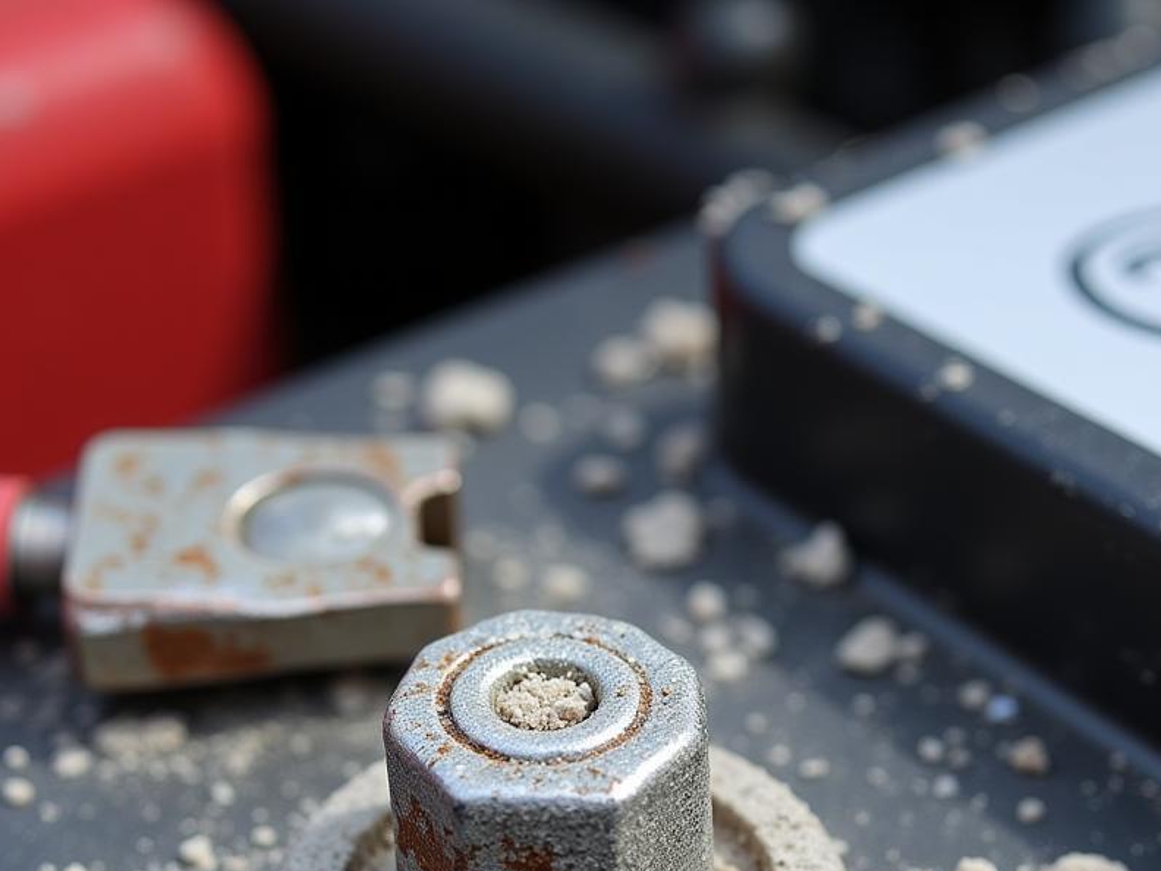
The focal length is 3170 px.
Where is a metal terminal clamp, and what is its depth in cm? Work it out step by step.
Position in the image: (258, 555)
Opposite edges: (63, 575), (453, 530)
Apparent size = √((453 − 63)² + (575 − 530)²) = 393 px
True size ≈ 2.5 cm
Depth = focal length × true size ÷ apparent size = 3170 × 2.5 ÷ 393 = 20.2 cm
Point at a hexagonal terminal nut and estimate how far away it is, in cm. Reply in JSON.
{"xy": [553, 813], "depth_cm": 15.8}
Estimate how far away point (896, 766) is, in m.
0.19
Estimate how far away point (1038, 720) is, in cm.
19.3
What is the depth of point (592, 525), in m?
0.21
